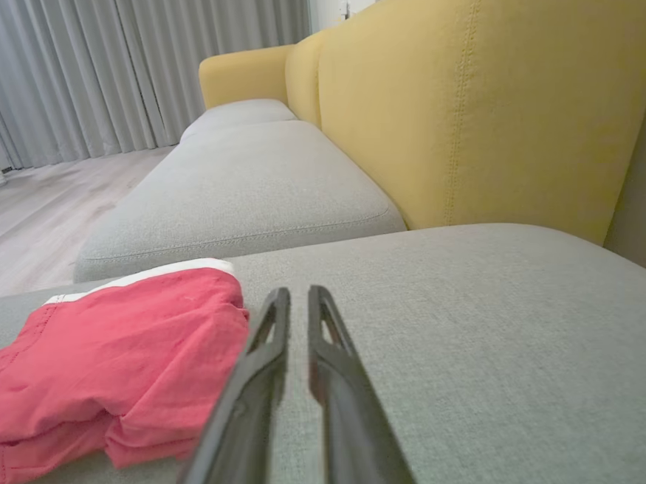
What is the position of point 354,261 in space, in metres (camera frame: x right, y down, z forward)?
(0.032, 0.020, 0.372)

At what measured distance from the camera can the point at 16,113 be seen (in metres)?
3.052

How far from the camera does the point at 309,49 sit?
5.173ft

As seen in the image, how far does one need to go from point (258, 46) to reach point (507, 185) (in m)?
3.269

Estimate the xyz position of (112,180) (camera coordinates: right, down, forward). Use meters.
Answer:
(-1.433, -0.423, 2.402)

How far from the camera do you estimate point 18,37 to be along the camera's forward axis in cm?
285.7

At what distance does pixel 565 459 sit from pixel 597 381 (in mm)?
66

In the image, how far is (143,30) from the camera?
9.974 ft

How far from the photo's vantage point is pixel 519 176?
1.772 feet

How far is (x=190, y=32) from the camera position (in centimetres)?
311.3

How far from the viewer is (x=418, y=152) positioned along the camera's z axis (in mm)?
596

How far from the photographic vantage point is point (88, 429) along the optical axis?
0.535ft

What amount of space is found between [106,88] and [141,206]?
3.216m

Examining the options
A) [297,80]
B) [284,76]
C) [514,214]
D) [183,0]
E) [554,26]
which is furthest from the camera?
[183,0]

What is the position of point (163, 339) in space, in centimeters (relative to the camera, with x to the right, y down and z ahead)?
(-9.1, 5.5, 19.7)

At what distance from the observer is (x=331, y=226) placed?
58.1 cm

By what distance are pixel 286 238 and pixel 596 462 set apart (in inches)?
17.73

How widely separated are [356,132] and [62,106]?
3.367 meters

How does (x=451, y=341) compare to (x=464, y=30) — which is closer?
(x=451, y=341)

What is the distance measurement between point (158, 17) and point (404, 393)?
371.0 cm

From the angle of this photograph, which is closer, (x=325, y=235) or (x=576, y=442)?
(x=576, y=442)

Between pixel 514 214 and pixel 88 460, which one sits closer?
pixel 88 460

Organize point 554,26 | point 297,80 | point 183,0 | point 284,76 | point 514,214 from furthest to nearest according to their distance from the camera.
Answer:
point 183,0 > point 284,76 > point 297,80 > point 514,214 > point 554,26
